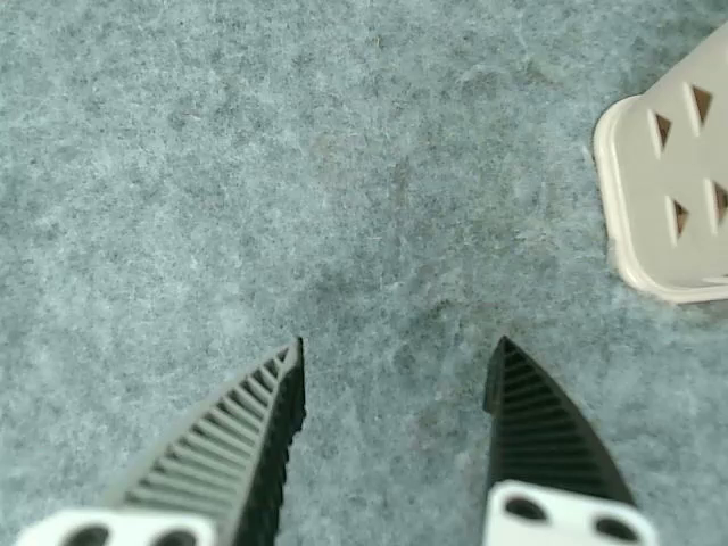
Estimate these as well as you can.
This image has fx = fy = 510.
Compute the depth of the spot at pixel (355, 220) in camera coordinates.
(A) 16.2 centimeters
(B) 9.2 centimeters
A
i need the depth for the spot at pixel (478, 307)
(A) 15.9 centimeters
(B) 8.6 centimeters
A
Determine the distance from the spot at pixel (54, 352) to the spot at pixel (478, 307).
(A) 13.1 centimeters
(B) 6.8 centimeters
(C) 25.3 centimeters
A
How far back from the lens is the spot at pixel (518, 183)?
(A) 26.6 centimeters
(B) 43.7 centimeters
(C) 16.2 centimeters
C
